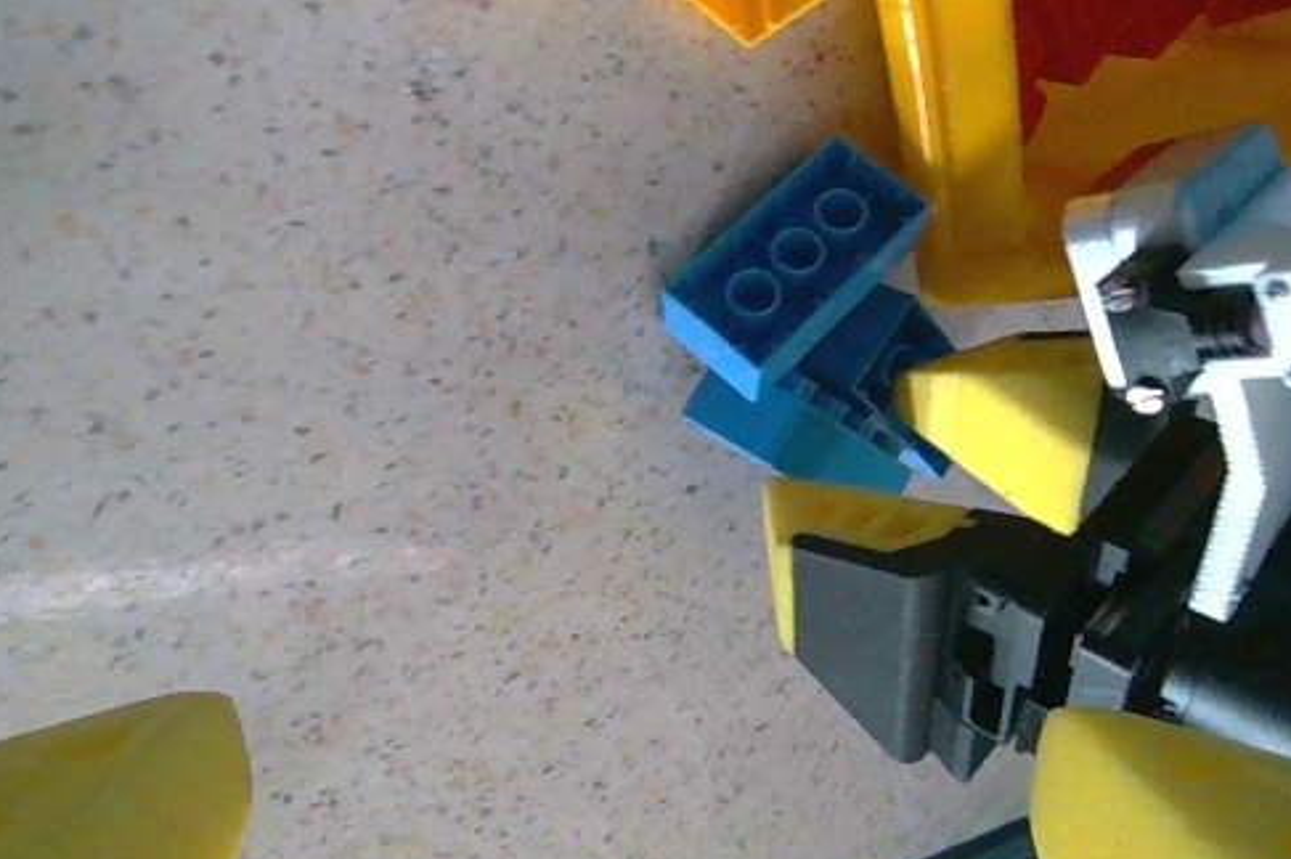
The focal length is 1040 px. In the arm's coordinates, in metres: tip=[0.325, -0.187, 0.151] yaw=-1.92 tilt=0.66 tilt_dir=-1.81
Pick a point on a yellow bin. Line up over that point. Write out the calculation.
Yellow bin: pixel (955, 91)
Where the gripper would land: (193, 329)
Error right in the image ≈ 0.170 m
Error up in the image ≈ 0.034 m
Image right, in the arm's axes = (cos(yaw), sin(yaw)) = (cos(-1.92), sin(-1.92)) = (-0.342, -0.940)
Image up, in the arm's axes = (-sin(yaw), cos(yaw)) = (0.940, -0.342)
Move = error right × image right + error up × image up = 0.170 × (-0.342, -0.940) + 0.034 × (0.940, -0.342) = (-0.026, -0.171) m
New position = tip + move = (0.325, -0.187) + (-0.026, -0.171) = (0.299, -0.358) m
Length of the move = √((-0.026)² + (-0.171)²) = 0.173 m
Lined up already (within 0.02 m)? 0.173 ≥ 0.02, so no
